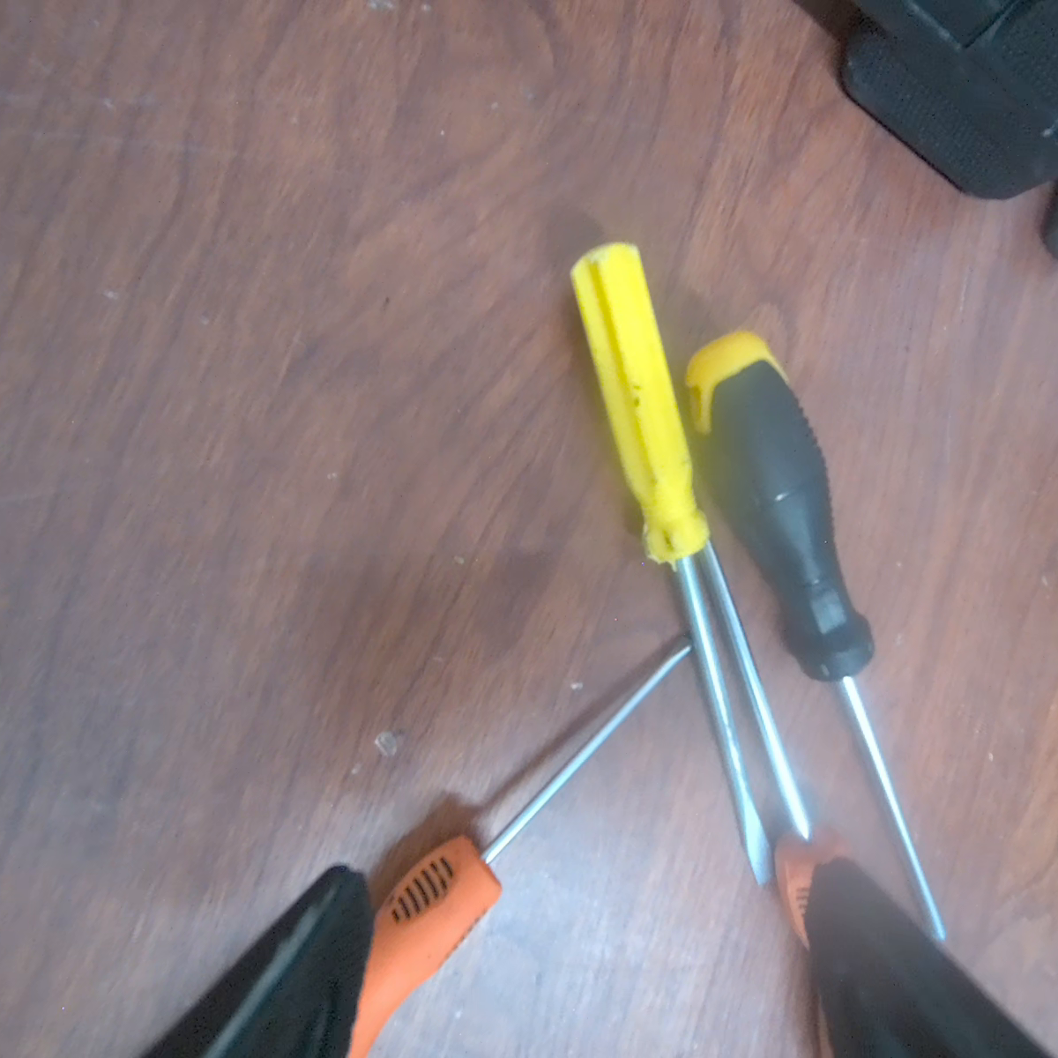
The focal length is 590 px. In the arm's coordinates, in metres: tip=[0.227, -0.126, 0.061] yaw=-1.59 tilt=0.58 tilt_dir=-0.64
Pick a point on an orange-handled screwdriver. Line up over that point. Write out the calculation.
Orange-handled screwdriver: pixel (445, 894)
Spot straight below the gripper: (518, 760)
Offset right in the image ~ -0.020 m
Offset up in the image ~ -0.018 m
Image right, in the arm's axes = (cos(yaw), sin(yaw)) = (cos(-1.59), sin(-1.59)) = (-0.019, -1.000)
Image up, in the arm's axes = (-sin(yaw), cos(yaw)) = (1.000, -0.019)
Move = offset right * image right + offset up * image up = -0.020 * (-0.019, -1.000) + (-0.018) * (1.000, -0.019) = (-0.018, 0.020) m
Target = tip + move = (0.227, -0.126) + (-0.018, 0.020) = (0.209, -0.106) m
Distance to move = sqrt((-0.018)**2 + 0.020**2) = 0.027 m
Already lined up (within 0.02 m)? 0.027 >= 0.02, so no
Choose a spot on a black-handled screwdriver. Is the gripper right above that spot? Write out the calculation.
Black-handled screwdriver: pixel (763, 460)
Spot straight below the gripper: (518, 760)
Offset right in the image ~ 0.054 m
Offset up in the image ~ 0.068 m
Image right, in the arm's axes = (cos(yaw), sin(yaw)) = (cos(-1.59), sin(-1.59)) = (-0.019, -1.000)
Image up, in the arm's axes = (-sin(yaw), cos(yaw)) = (1.000, -0.019)
Move = offset right * image right + offset up * image up = 0.054 * (-0.019, -1.000) + 0.068 * (1.000, -0.019) = (0.067, -0.055) m
Target = tip + move = (0.227, -0.126) + (0.067, -0.055) = (0.294, -0.181) m
Distance to move = sqrt(0.067**2 + (-0.055)**2) = 0.087 m
Lined up (within 0.02 m)? 0.087 >= 0.02, so no
